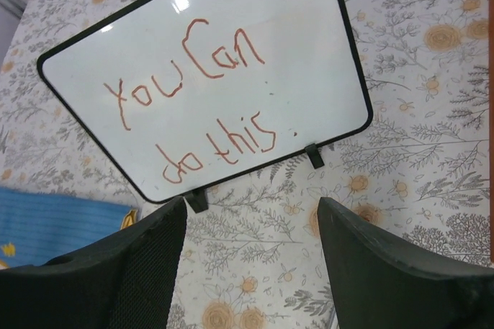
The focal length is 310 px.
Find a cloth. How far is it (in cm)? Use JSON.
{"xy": [13, 229], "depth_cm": 50.1}
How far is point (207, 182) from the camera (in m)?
0.388
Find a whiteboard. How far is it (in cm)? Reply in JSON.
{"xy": [208, 81], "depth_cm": 31.4}
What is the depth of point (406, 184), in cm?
34.0
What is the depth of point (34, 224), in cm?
48.9
